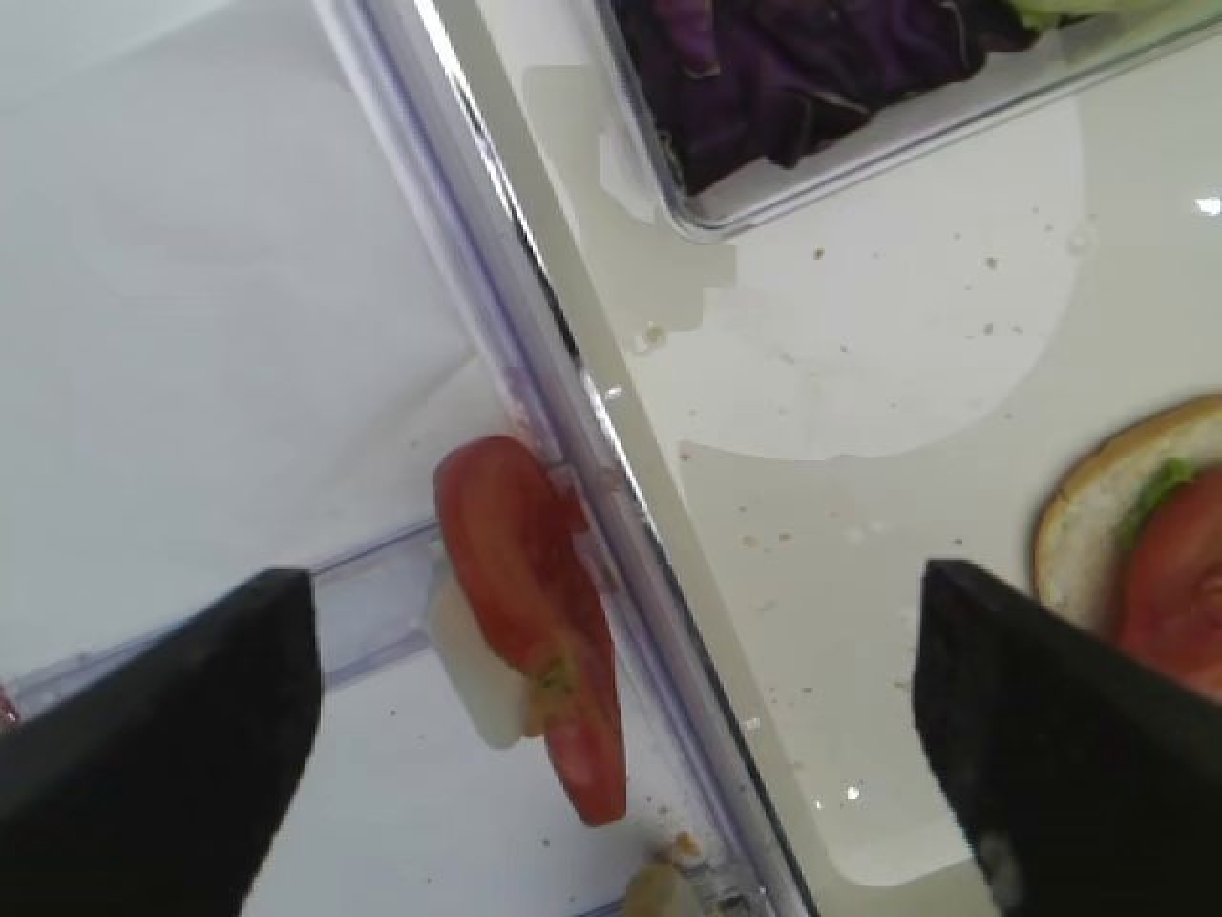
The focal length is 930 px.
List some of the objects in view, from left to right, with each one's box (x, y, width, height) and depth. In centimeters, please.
- clear plastic container: [0, 0, 808, 917], 22.3 cm
- red tomato slice: [435, 437, 191, 388], 19.2 cm
- clear plastic container: [594, 0, 628, 241], 21.8 cm
- purple cabbage: [615, 0, 422, 193], 19.7 cm
- sandwich bun: [1033, 395, 189, 239], 24.7 cm
- green lettuce: [1117, 458, 80, 92], 23.7 cm
- red tomato slice: [1119, 468, 103, 233], 23.7 cm

